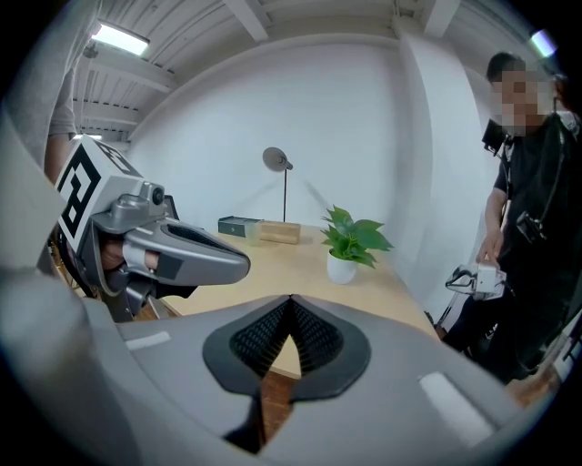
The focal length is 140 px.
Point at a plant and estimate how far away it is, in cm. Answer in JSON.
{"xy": [350, 238], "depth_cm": 32.6}
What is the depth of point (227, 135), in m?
1.12
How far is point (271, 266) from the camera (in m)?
0.44
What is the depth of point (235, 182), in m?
1.20
